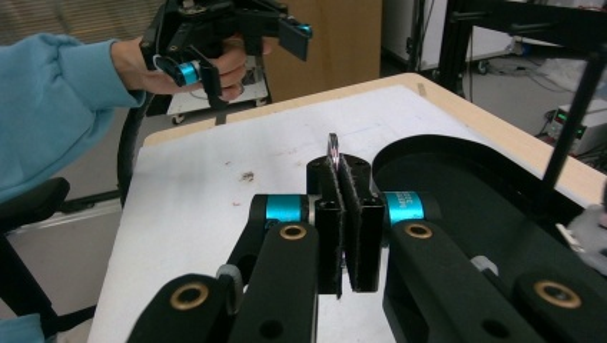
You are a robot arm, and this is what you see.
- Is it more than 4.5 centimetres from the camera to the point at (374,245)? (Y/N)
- Y
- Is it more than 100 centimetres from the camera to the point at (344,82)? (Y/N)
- Y
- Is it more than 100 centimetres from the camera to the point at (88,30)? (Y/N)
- Y
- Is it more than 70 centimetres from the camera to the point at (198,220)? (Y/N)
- N
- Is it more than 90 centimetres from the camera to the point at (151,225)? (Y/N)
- N
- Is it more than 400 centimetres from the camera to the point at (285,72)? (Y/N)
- N
